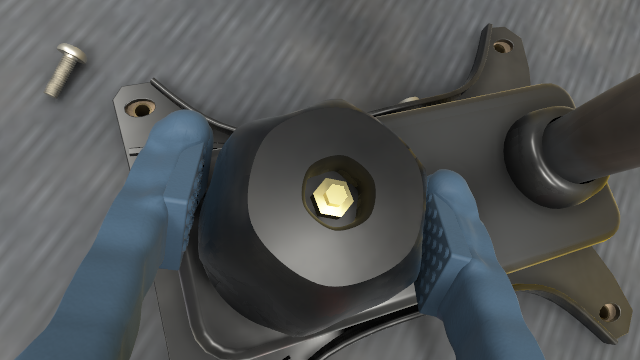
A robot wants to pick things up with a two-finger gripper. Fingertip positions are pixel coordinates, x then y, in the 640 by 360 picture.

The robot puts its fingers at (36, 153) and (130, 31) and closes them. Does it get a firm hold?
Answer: No

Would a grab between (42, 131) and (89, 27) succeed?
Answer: Yes

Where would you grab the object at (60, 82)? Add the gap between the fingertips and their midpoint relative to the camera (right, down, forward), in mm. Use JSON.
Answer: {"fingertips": [[30, 51], [97, 94]], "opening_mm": 35, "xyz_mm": [-115, -48, 192]}

